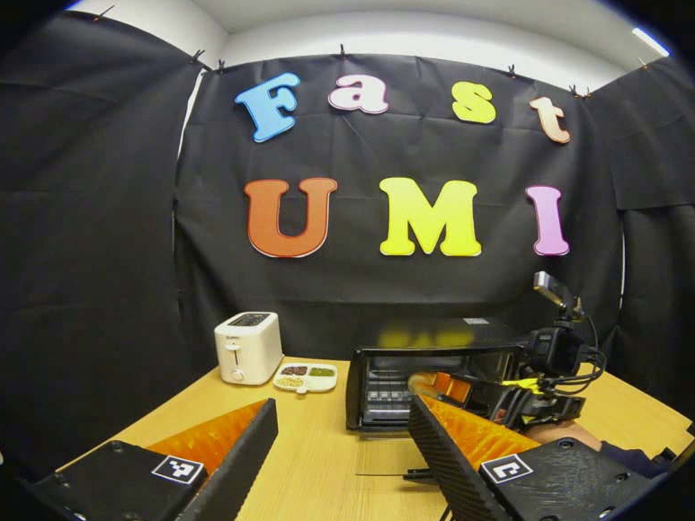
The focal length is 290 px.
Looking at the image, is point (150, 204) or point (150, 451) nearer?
point (150, 451)

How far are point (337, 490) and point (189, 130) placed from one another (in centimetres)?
122.6

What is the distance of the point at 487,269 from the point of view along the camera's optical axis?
0.823 m

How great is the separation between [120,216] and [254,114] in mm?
615

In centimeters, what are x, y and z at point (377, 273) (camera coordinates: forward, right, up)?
(84.2, 8.8, -4.3)

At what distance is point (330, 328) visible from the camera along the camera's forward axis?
842mm

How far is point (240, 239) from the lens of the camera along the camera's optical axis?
871 millimetres

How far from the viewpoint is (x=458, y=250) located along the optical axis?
84.3cm

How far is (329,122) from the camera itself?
888 mm

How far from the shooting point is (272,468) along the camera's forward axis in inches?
11.63

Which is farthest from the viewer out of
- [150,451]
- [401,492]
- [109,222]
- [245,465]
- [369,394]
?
[109,222]

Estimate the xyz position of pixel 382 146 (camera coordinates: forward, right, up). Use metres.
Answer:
(0.877, 0.115, 0.427)

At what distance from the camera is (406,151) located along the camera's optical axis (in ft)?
2.866

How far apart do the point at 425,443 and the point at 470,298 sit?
2.601ft

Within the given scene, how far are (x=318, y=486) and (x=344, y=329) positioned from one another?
23.01 inches

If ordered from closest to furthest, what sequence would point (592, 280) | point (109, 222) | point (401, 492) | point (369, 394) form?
point (401, 492) < point (369, 394) < point (109, 222) < point (592, 280)

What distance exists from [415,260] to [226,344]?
58.3 cm

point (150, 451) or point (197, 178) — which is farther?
point (197, 178)

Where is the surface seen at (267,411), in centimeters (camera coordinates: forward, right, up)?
(12.0, -4.0, -8.5)

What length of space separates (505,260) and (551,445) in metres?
0.879

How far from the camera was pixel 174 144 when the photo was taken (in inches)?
31.06

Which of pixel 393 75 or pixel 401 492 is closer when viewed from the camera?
pixel 401 492

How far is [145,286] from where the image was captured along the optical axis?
0.708 meters
